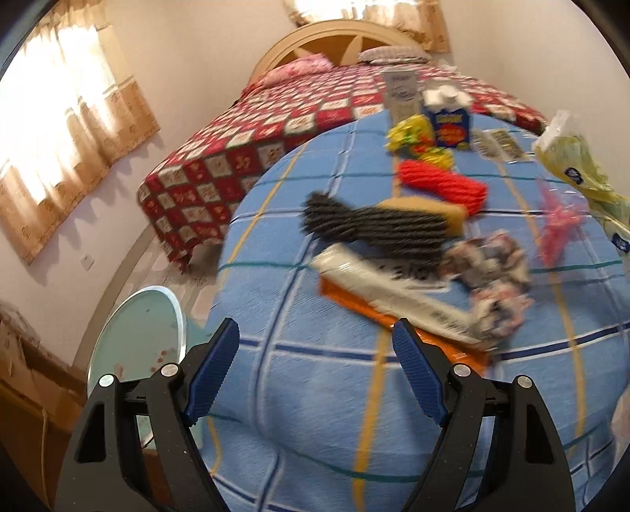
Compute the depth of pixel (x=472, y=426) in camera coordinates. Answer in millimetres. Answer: Somewhere near 44 mm.
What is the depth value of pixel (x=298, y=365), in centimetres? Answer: 15.1 cm, roughly.
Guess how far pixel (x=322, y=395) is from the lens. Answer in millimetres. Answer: The depth is 133 mm.
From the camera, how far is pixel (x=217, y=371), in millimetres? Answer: Pixel (x=217, y=371) sits about 84 mm away.
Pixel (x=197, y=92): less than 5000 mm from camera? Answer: yes
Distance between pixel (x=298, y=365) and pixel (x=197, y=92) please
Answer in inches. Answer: Roughly 117.4 in.
